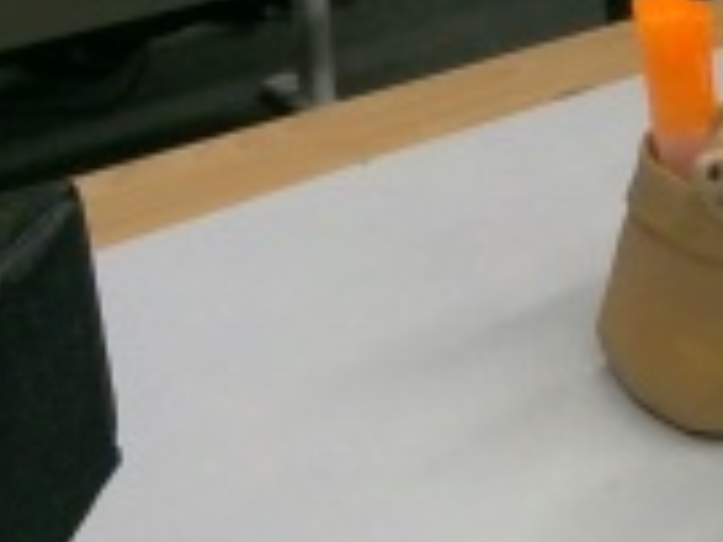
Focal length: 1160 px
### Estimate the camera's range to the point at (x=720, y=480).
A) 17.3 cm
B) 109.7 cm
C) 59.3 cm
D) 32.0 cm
D

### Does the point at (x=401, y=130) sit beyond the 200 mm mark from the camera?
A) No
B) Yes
B

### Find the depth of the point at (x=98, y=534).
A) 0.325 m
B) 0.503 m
A

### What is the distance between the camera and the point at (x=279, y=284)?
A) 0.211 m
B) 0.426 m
B

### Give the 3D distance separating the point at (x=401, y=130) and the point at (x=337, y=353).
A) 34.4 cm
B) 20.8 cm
B

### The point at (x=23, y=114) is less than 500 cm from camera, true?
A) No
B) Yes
B

